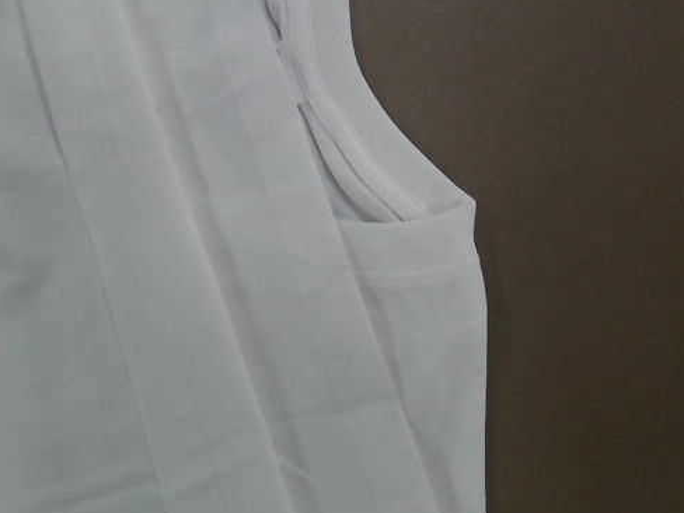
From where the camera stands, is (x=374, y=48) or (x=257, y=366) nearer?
(x=257, y=366)

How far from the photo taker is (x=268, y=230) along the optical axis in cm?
26.6

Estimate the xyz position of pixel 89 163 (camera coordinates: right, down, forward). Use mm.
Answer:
(-106, -39, 266)

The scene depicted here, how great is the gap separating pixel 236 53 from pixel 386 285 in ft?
0.392

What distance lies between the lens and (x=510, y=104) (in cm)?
28.3

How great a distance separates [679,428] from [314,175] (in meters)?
0.175

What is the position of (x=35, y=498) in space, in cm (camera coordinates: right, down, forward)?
(-11.6, 9.2, 24.4)

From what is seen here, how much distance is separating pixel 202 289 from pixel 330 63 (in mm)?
113

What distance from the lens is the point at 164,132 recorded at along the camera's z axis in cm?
27.1

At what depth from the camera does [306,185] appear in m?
0.269

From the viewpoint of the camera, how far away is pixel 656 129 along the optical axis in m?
0.283

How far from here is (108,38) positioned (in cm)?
27.6

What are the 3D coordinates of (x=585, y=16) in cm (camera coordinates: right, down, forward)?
(10.9, -10.8, 29.2)

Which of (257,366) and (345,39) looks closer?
(257,366)

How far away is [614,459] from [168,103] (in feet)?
0.755

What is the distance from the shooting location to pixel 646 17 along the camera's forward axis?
11.53 inches

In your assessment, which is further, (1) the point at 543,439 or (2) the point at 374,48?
(2) the point at 374,48

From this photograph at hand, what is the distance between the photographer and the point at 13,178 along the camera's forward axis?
263 mm

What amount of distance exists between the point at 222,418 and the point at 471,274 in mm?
115

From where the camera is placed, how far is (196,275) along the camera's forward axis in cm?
26.2

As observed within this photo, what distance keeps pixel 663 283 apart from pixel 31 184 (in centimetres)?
26.3
